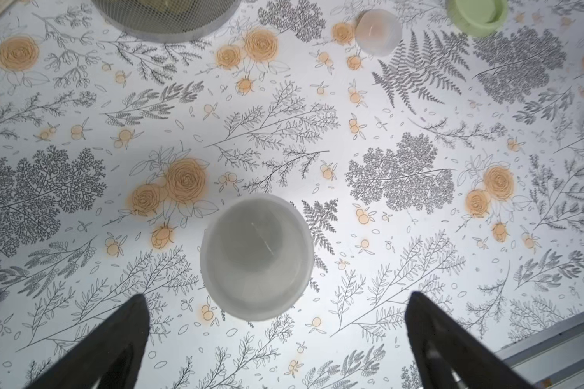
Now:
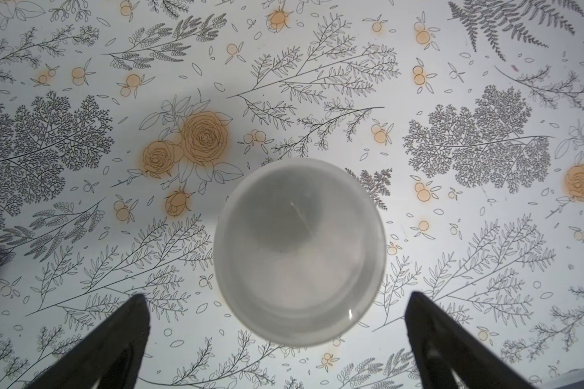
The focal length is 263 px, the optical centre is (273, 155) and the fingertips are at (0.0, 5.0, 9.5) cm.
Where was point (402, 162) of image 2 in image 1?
[345, 193]
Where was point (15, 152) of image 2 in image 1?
[14, 199]
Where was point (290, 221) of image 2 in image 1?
[257, 246]
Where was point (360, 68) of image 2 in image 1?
[309, 121]
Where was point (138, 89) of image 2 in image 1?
[129, 142]
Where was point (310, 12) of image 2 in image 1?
[270, 80]
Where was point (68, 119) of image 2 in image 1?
[66, 169]
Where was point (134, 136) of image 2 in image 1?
[125, 181]
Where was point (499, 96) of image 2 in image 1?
[413, 140]
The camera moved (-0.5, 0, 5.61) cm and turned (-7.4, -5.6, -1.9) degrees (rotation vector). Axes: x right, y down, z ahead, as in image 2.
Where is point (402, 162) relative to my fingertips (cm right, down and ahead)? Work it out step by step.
Match in image 1: (345, 193)
Lens distortion: small
Corrected for the turn = (345, 193) rotated by (7.4, 5.6, 1.9) degrees = (372, 162)
Shift in x = 372 - 402 = -30 px
Pixels from centre = 372 - 273 = 99 px
Depth = (focal length * move right - pixels from centre * move ahead) / shift = (263 * (-0.5) - 99 * 5.61) / (-30) = (-131.5 - 555.39) / (-30) = -686.89 / (-30) = 22.9 cm
Right of the camera = (x - centre x) * depth / focal length = (402 - 273) * 22.9 / 263 = 11.2 cm
Down from the camera = (y - centre y) * depth / focal length = (162 - 155) * 22.9 / 263 = 0.6 cm
From the fingertips = (right, down, depth) - fingertips = (11.2, 0.6, 22.9) - (0.0, 5.0, 9.5) = (11.2, -4.4, 13.4) cm
Between the fingers? no
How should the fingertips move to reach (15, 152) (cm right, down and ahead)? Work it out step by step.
Match in image 1: (14, 199)
Lens distortion: small
Corrected for the turn = (14, 199) rotated by (7.4, 5.6, 1.9) degrees = (62, 155)
Shift in x = 62 - 15 = 47 px
Pixels from centre = 62 - 273 = -211 px
Depth = (focal length * move right - pixels from centre * move ahead) / shift = (263 * (-0.5) - (-211) * 5.61) / 47 = (-131.5 - (-1183.71)) / 47 = 1052.21 / 47 = 22.4 cm
Right of the camera ≈ -22.2 cm
Down from the camera ≈ -0.2 cm
From the fingertips = (right, down, depth) - fingertips = (-22.2, -0.2, 22.4) - (0.0, 5.0, 9.5) = (-22.2, -5.2, 12.9) cm
Between the fingers? no
